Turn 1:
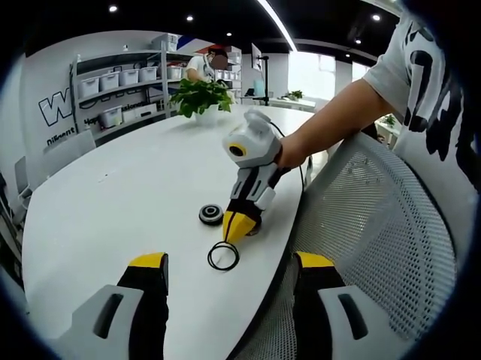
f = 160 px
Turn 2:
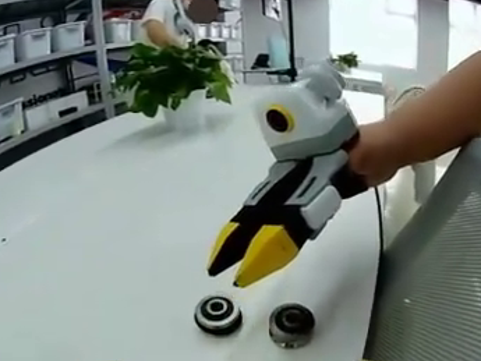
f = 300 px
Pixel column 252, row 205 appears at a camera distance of 25.7 cm.
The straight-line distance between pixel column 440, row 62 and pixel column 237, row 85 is 444.5 cm.
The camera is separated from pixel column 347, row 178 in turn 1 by 23.4 cm.
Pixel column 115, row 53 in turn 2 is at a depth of 286.7 cm.
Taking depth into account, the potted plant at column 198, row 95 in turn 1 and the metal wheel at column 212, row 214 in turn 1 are 75.0 cm apart.
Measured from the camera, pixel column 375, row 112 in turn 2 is 113.5 cm away.
